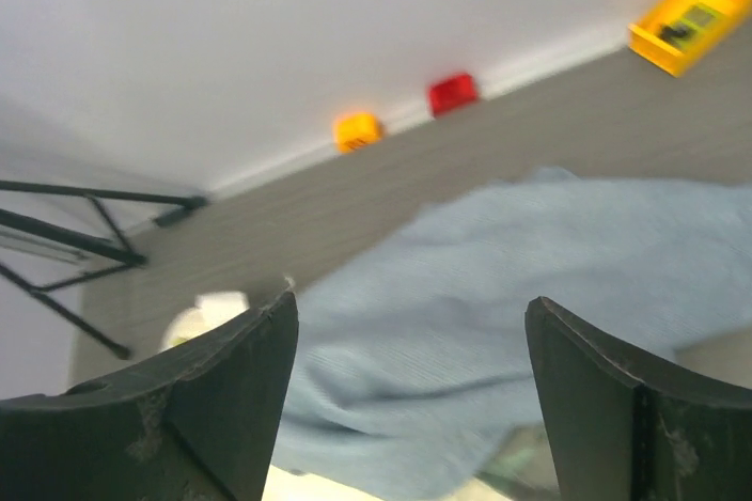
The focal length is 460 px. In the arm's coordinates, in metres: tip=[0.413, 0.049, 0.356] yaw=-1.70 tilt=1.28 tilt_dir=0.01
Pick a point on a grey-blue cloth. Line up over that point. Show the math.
Grey-blue cloth: at (656, 254)
Going straight down, the gripper lands at: (562, 388)
Error right in the image: about 0.096 m
Error up in the image: about 0.097 m
Image right, in the arm's axes = (cos(yaw), sin(yaw)) = (cos(-1.70), sin(-1.70)) = (-0.129, -0.992)
Image up, in the arm's axes = (-sin(yaw), cos(yaw)) = (0.992, -0.129)
Move = error right * image right + error up * image up = 0.096 * (-0.129, -0.992) + 0.097 * (0.992, -0.129) = (0.084, -0.108) m
New position = tip + move = (0.413, 0.049) + (0.084, -0.108) = (0.497, -0.059) m
Distance to move = sqrt(0.084^2 + (-0.108)^2) = 0.137 m
Lined up already (within 0.02 m)? 0.137 >= 0.02, so no
